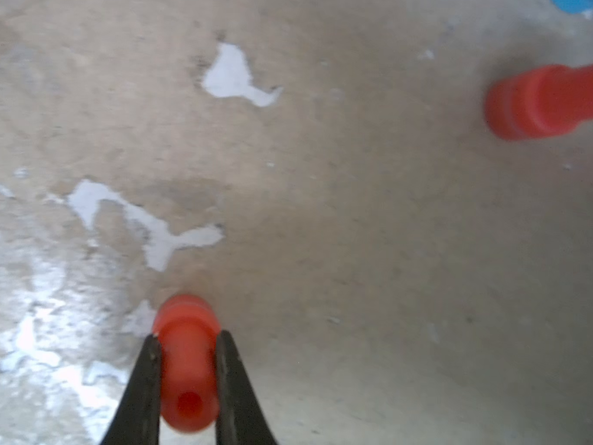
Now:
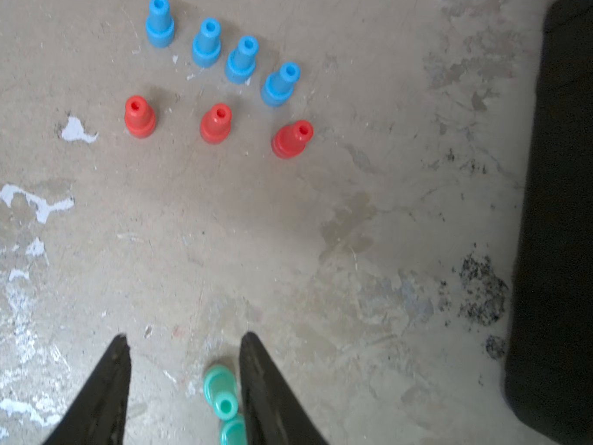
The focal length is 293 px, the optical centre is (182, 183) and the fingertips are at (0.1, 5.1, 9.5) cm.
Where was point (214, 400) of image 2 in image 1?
out of view
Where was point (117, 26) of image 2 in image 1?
out of view
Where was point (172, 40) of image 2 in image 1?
out of view
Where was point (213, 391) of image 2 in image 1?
out of view
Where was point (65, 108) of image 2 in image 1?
[213, 23]
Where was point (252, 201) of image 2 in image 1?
[569, 264]
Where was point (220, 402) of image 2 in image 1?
out of view
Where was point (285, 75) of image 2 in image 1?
out of view
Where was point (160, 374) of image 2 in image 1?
out of view
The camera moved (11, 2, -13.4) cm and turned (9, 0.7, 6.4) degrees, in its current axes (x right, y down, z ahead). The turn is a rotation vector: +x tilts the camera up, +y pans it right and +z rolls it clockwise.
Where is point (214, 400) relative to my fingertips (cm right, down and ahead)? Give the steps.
Same point in image 1: out of view, so can't triangulate
Estimated depth ~ 20.0 cm
Right of the camera ~ 2.2 cm
Down from the camera ~ 13.8 cm
From the fingertips = (right, down, depth) - fingertips = (2.2, 13.8, 20.0) - (0.1, 5.1, 9.5) = (2.1, 8.7, 10.5) cm
Is that point where the fingertips would close? no
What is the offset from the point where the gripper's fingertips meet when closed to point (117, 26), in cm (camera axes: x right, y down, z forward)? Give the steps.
Same point in image 1: out of view, so can't triangulate
Estimated depth ~ 27.7 cm
Right of the camera ~ -6.2 cm
Down from the camera ~ -13.9 cm
From the fingertips = (right, down, depth) - fingertips = (-6.2, -13.9, 27.7) - (0.1, 5.1, 9.5) = (-6.3, -19.0, 18.2) cm
Is that point where the fingertips would close? no
